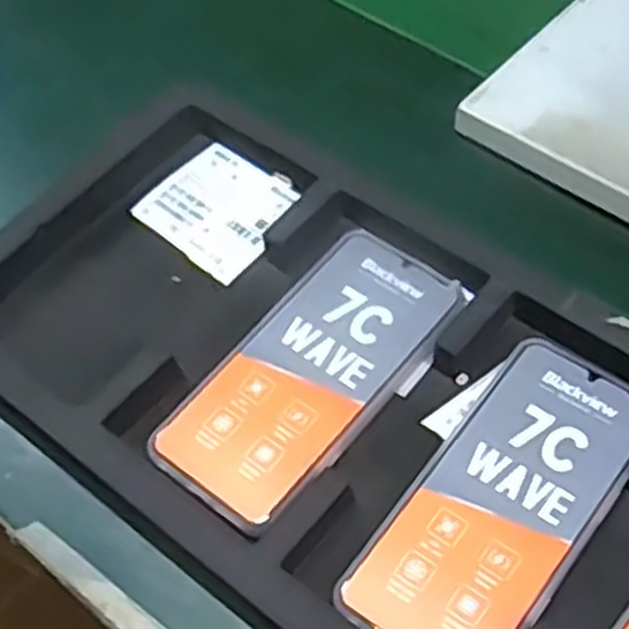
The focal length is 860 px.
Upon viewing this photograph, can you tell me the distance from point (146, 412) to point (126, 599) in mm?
93

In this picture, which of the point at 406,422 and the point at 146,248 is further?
the point at 146,248

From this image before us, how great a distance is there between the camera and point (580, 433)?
387mm

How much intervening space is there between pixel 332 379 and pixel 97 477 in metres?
0.120

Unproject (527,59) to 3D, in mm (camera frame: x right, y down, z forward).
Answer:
(130, -152, 545)

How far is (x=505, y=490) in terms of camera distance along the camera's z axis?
1.237ft

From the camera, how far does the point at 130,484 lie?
39.5 cm

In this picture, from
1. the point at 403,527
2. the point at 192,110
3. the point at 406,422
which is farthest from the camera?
the point at 192,110

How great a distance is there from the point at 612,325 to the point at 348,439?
0.139 meters

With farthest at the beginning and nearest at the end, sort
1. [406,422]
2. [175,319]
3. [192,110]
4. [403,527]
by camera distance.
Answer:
1. [192,110]
2. [175,319]
3. [406,422]
4. [403,527]

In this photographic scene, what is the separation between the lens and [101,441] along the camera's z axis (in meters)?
0.413

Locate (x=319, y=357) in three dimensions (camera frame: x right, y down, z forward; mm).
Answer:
(3, 22, 434)

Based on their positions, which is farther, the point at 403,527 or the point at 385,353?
the point at 385,353

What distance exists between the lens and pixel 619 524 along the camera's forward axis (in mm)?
369

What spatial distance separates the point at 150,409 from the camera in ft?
1.437

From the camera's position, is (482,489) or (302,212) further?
(302,212)

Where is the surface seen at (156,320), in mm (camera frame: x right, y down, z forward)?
(-83, 5, 469)

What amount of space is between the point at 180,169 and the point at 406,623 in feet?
1.005

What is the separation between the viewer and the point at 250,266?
1.605 feet

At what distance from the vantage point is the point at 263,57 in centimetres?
62.0

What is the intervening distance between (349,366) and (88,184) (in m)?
0.193

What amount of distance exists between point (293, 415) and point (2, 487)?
151 mm

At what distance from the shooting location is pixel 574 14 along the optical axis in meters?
0.567
